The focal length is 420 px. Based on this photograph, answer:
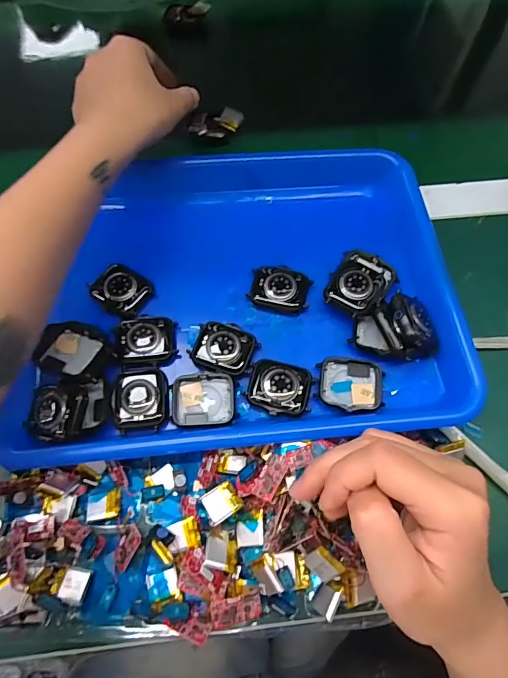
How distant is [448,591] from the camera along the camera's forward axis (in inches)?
7.01

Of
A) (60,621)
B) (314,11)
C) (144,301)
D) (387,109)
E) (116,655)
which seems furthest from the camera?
(387,109)

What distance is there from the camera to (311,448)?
0.26 m

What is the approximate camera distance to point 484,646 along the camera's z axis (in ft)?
0.65

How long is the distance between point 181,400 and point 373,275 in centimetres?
16.8

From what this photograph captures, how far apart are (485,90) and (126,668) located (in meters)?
1.86

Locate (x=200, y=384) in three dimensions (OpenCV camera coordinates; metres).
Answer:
(-0.038, 0.032, 0.302)

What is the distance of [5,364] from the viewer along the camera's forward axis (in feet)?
0.72

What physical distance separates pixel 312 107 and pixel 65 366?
1805mm

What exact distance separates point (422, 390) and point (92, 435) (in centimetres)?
23.0

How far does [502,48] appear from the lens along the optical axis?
137.0 centimetres

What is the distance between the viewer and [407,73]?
1.73m

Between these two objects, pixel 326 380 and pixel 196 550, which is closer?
pixel 196 550

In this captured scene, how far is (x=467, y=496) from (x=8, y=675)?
0.83 m

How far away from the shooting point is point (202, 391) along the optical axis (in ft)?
0.99

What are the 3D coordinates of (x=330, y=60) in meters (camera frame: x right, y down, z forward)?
(0.306, -1.115, 1.703)

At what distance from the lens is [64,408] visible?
27.7 centimetres

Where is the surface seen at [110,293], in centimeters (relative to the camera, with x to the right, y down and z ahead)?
(-10.8, -3.4, 32.2)

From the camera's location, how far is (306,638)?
0.41 meters

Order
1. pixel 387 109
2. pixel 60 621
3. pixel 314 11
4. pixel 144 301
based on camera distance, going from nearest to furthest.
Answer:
pixel 60 621
pixel 144 301
pixel 314 11
pixel 387 109

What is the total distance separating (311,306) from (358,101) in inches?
71.72

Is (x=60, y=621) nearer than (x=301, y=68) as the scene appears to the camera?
Yes

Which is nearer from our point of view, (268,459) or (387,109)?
(268,459)
